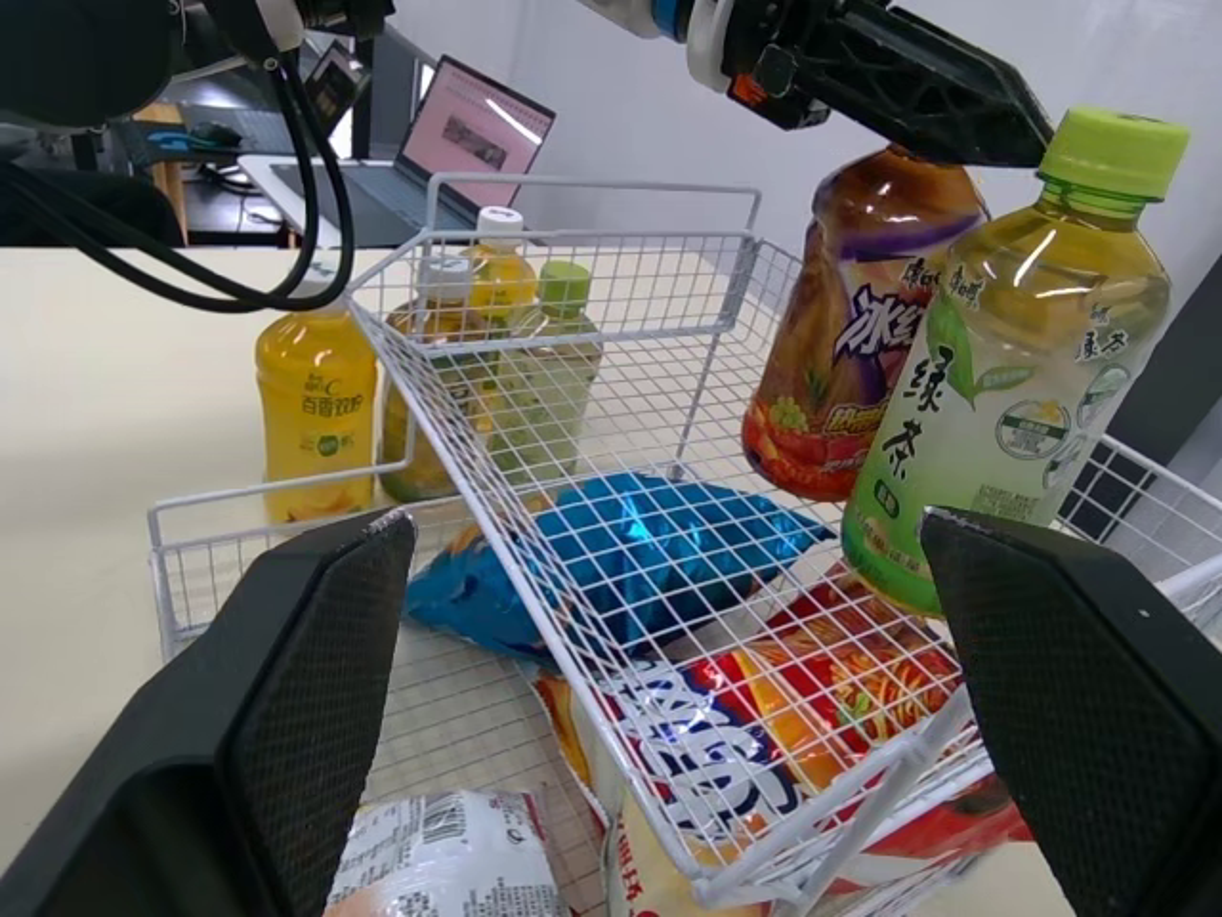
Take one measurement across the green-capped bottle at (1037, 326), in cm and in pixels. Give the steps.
True span ~ 14.5 cm
Opposite edges: (892, 599), (1148, 118)
Apparent span = sqrt((1148 - 892)**2 + (599 - 118)**2) = 545 px
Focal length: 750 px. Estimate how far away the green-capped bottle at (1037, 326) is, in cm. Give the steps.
Depth = focal length * true span / apparent span = 750 * 14.5 / 545 = 20.0 cm
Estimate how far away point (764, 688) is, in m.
0.26
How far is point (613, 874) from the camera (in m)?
0.25
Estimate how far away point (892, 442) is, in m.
0.23
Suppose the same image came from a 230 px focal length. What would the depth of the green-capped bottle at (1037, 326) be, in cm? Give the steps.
Depth = focal length * true span / apparent span = 230 * 14.5 / 545 = 6.1 cm
